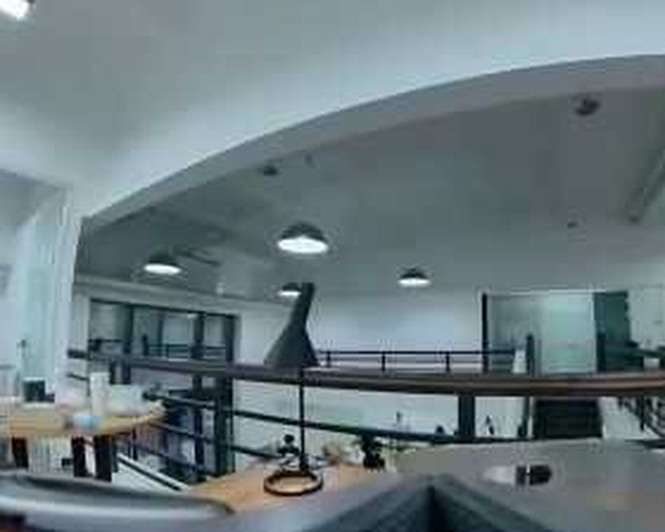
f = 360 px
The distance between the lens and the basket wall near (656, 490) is 208 millimeters.
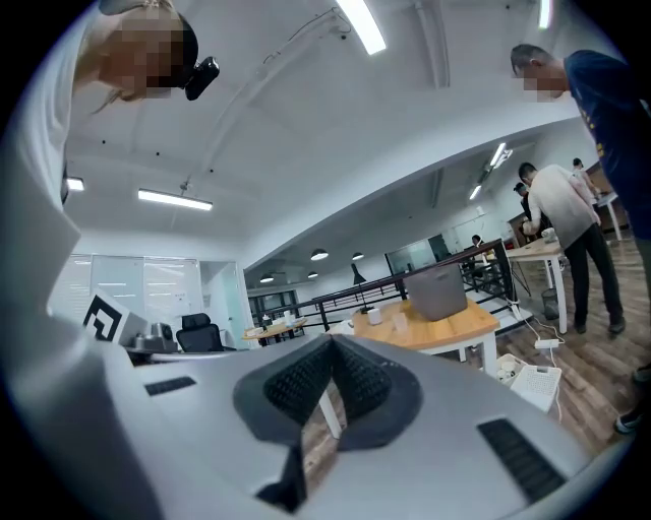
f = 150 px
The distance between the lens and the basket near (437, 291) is 649 millimeters.
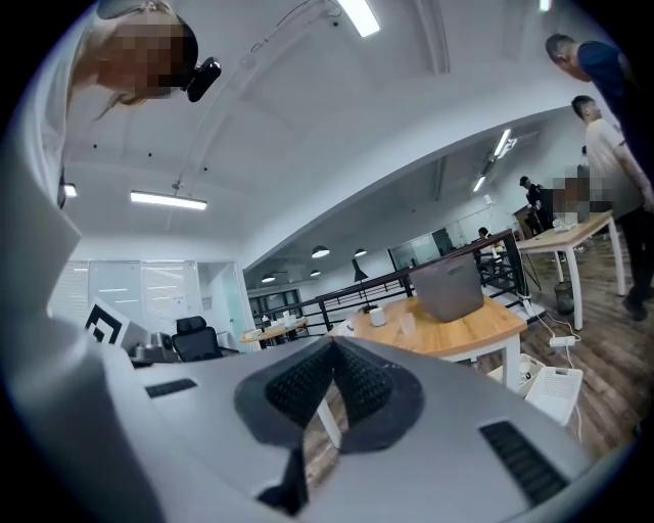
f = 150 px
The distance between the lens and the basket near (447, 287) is 543 millimeters.
